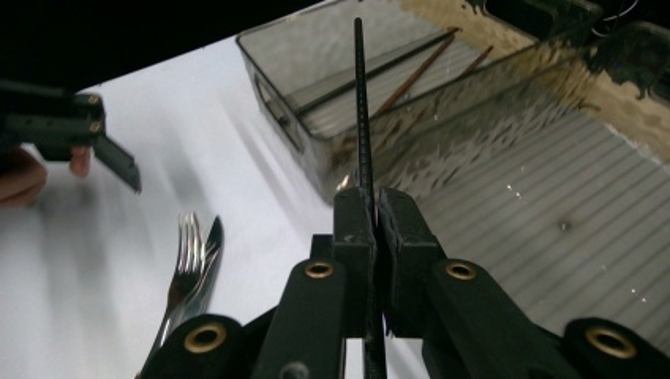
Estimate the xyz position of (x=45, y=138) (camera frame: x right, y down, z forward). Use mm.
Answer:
(-183, -33, 215)

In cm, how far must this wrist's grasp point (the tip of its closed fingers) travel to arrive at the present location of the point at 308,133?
11.1

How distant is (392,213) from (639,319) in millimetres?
214

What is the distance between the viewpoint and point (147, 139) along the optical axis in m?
0.337

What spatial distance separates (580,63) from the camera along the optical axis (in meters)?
0.254

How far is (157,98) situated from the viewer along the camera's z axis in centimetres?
37.6

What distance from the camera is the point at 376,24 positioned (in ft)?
1.165

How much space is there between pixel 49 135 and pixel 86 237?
0.096 metres

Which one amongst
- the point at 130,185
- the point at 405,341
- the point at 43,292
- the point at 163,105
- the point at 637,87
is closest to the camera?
the point at 405,341

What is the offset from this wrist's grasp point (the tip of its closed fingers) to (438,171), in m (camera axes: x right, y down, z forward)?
(0.067, -0.020, 0.138)

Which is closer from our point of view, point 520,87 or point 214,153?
point 520,87

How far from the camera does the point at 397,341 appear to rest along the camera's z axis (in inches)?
8.10

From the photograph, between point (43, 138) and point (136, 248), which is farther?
point (136, 248)

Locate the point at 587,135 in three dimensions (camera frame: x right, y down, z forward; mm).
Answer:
(215, -47, 291)

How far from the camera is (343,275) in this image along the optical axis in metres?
0.067

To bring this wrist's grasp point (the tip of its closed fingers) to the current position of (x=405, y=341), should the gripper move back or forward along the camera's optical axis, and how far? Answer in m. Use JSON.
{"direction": "forward", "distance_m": 0.093}

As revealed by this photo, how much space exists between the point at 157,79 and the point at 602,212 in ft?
1.481

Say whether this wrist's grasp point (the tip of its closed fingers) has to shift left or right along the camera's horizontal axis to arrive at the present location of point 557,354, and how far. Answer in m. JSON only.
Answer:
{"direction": "right", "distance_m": 0.023}

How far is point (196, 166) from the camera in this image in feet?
1.018

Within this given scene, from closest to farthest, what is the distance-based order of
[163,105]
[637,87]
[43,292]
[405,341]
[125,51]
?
[405,341]
[43,292]
[637,87]
[163,105]
[125,51]

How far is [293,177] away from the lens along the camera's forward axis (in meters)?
0.292

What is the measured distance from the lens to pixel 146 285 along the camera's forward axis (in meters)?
0.245

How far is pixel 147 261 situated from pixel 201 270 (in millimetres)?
47

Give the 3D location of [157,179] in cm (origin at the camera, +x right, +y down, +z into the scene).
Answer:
(-15.8, -0.9, 30.5)

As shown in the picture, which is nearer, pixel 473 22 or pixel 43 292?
pixel 43 292

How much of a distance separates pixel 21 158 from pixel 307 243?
0.206 meters

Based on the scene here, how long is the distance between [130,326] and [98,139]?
0.411 ft
